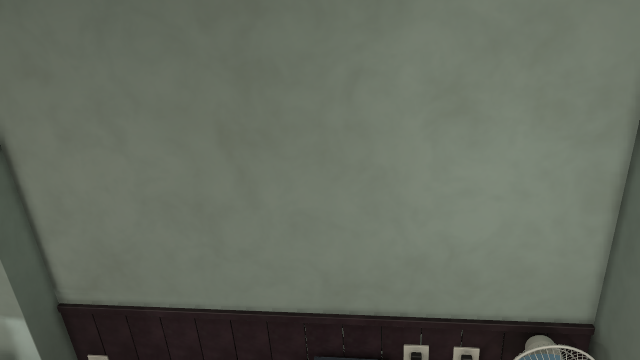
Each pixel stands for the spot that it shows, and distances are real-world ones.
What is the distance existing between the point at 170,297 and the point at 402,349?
833 millimetres

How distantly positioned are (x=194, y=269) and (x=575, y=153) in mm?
1229

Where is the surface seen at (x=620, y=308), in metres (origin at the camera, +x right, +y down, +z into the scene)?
(0.839, 0.359, 1.348)

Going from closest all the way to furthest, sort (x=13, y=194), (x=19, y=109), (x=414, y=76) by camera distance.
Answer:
(x=414, y=76) → (x=19, y=109) → (x=13, y=194)

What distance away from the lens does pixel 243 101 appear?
1.363 metres

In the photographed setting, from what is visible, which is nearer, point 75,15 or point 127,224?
point 75,15

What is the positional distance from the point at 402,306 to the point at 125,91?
1093 mm

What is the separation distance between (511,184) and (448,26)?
0.480 meters

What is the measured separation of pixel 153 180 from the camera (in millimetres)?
1515

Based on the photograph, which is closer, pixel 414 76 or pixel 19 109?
pixel 414 76

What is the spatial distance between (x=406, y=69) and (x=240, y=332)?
3.546ft

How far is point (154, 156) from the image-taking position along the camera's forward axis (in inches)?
58.19

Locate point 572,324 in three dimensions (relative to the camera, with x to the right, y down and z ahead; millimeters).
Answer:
(799, 458, 1528)

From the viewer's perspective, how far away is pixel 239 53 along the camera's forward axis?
1.306 m

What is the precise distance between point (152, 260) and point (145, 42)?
2.419 ft

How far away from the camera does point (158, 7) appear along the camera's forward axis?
128.2 centimetres

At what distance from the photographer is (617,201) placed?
134.3cm

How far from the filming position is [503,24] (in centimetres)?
118.7

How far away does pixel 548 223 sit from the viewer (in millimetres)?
1399

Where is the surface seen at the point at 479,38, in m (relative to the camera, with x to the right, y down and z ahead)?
(0.399, -0.354, 1.209)

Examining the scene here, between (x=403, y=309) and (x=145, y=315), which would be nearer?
(x=403, y=309)

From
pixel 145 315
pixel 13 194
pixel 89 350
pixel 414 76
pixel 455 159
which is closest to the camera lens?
pixel 414 76

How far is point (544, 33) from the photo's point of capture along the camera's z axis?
3.884ft
